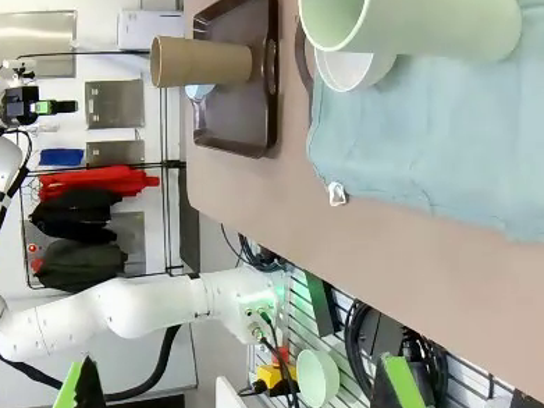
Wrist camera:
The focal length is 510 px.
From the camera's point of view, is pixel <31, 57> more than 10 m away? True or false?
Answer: false
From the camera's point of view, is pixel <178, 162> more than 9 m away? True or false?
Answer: false
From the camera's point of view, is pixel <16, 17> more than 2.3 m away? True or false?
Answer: true
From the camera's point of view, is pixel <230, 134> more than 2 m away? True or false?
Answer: false
